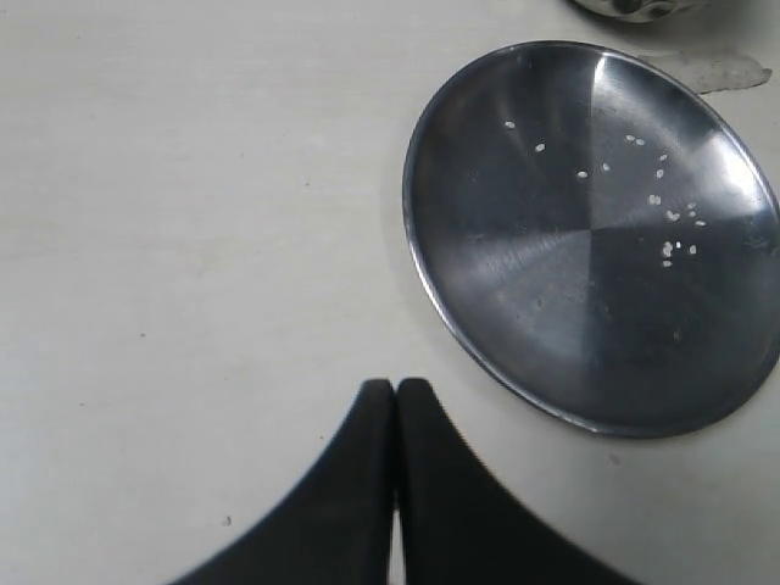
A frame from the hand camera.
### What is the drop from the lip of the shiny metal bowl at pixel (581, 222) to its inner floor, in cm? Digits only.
1.4

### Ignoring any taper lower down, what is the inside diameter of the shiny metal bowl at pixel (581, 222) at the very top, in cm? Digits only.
19.0

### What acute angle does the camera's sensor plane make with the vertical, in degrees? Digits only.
66

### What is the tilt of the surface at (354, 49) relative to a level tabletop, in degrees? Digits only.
0

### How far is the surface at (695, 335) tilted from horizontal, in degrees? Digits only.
8

